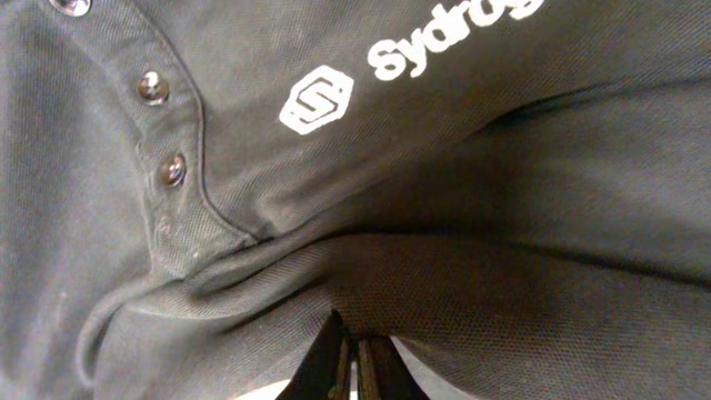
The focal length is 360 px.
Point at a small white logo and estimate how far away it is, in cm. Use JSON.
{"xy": [319, 98], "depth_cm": 11.1}
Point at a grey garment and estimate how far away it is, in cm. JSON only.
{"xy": [482, 216], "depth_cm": 10.8}
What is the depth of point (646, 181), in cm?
9.8
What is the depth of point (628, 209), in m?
0.100
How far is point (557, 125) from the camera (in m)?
0.103
